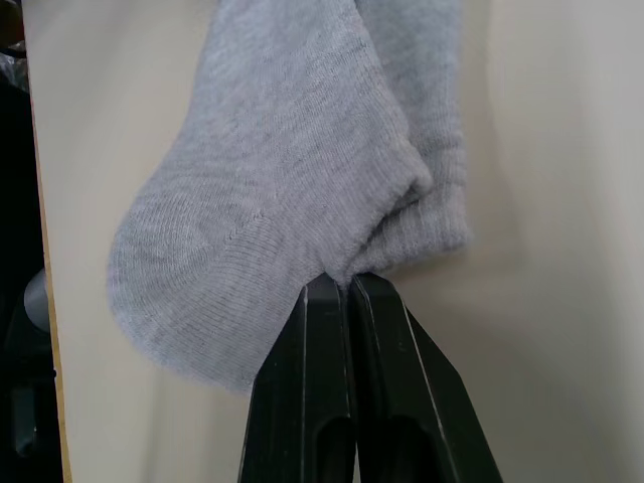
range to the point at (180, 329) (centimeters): 11
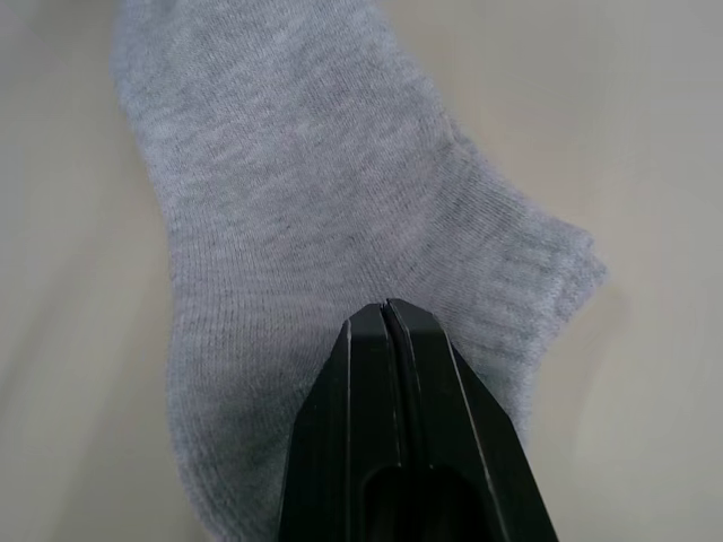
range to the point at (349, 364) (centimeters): 7
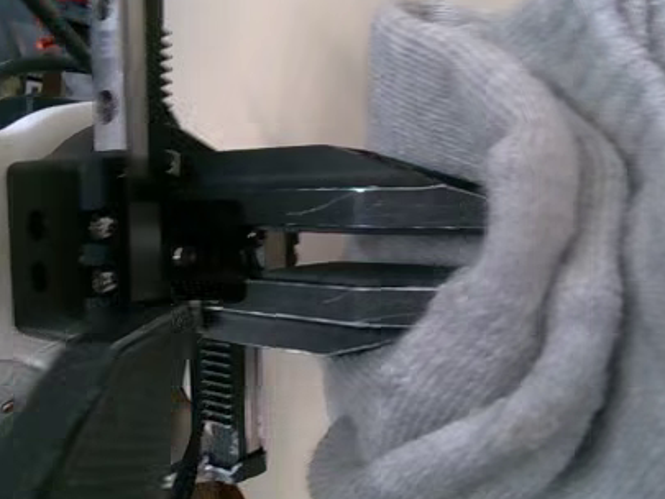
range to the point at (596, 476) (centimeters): 7
